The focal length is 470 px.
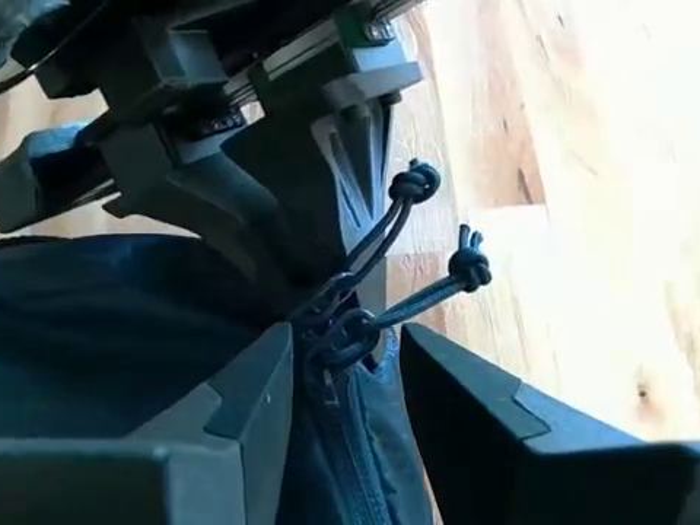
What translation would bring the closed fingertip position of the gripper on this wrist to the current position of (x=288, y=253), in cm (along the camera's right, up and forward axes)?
(-1.6, 2.1, 1.0)

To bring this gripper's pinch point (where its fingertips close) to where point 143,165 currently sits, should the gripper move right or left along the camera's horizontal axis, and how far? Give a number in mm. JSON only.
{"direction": "left", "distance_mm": 49}

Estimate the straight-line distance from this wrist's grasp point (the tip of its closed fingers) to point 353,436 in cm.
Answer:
2.8

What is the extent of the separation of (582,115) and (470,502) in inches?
9.18

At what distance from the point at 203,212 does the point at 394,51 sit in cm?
5.9

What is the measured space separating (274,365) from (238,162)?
5.0 centimetres

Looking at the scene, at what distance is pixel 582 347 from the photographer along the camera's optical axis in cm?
22.1

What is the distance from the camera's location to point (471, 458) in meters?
0.07

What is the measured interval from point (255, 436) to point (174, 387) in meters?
0.09

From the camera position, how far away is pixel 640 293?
0.23 metres

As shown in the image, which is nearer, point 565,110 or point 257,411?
point 257,411

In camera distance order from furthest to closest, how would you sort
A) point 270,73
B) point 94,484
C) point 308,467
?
point 308,467 > point 270,73 > point 94,484

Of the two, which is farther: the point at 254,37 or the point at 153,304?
the point at 153,304

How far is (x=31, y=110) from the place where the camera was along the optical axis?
0.24 meters

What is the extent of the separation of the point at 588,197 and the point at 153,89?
0.21 m

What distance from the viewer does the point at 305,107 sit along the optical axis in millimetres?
96

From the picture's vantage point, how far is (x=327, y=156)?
10.3 centimetres

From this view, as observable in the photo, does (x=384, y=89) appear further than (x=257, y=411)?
Yes

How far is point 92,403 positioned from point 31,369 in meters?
0.02

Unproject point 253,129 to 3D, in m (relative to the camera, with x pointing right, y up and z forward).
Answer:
(-0.021, 0.029, 0.101)

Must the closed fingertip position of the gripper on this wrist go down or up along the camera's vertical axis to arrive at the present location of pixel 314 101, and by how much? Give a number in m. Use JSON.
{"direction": "up", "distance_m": 0.052}

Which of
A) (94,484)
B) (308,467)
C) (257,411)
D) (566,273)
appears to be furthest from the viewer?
(566,273)

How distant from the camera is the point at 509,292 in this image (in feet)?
0.74

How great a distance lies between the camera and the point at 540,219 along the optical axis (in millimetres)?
236

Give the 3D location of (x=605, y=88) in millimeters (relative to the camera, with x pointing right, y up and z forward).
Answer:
(132, 91, 258)

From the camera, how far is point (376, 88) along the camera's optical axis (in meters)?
0.10

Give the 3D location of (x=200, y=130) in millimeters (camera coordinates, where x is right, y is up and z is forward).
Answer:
(-37, 33, 114)
